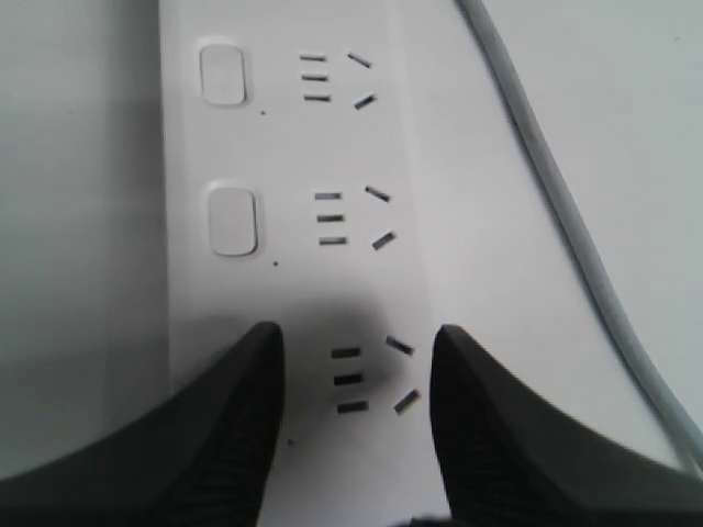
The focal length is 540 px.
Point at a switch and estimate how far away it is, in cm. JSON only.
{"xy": [221, 59], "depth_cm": 14.0}
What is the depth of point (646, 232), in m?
0.208
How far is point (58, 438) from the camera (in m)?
0.135
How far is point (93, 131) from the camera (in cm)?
15.5
